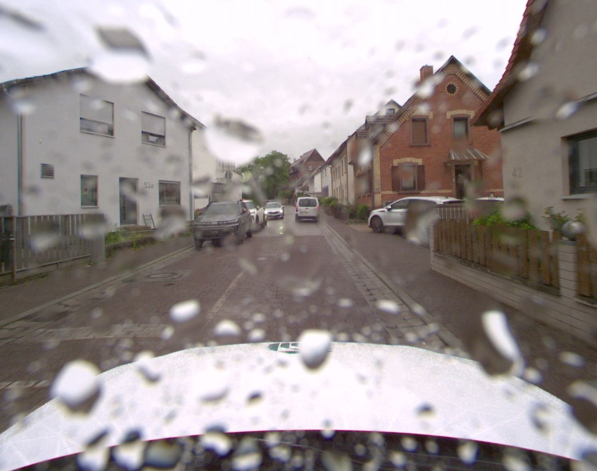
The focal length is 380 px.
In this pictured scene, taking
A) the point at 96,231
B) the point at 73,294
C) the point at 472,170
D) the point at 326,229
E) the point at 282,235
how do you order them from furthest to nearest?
the point at 472,170, the point at 326,229, the point at 282,235, the point at 96,231, the point at 73,294

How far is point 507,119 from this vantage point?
7805mm

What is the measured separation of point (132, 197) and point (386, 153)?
14.8 metres

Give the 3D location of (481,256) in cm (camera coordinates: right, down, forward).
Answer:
(271, 29, 581)

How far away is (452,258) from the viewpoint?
6785 mm

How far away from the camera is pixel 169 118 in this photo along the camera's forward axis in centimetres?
1863

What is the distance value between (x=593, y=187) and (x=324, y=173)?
58920 mm

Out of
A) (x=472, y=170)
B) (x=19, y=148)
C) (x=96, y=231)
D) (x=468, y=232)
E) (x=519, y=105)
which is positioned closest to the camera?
(x=468, y=232)

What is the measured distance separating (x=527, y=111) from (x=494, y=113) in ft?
4.26

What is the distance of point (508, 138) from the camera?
771 cm

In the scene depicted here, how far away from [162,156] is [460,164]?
17453 millimetres

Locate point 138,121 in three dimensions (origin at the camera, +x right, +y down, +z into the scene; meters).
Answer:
(-7.25, -5.14, 16.87)

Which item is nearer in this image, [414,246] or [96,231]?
[96,231]

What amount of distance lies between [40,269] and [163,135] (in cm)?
1130

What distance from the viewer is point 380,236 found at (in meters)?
15.7

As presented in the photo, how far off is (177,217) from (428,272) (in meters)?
14.7

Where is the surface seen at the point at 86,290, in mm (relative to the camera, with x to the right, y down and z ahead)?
(-4009, 999, 7359)

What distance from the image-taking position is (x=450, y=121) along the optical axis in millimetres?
23442

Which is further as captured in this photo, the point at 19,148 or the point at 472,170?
the point at 472,170

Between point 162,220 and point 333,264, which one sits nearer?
point 333,264

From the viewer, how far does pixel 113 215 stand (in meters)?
15.7

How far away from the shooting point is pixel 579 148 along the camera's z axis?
20.6 feet

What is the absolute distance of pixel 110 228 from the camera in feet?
51.0
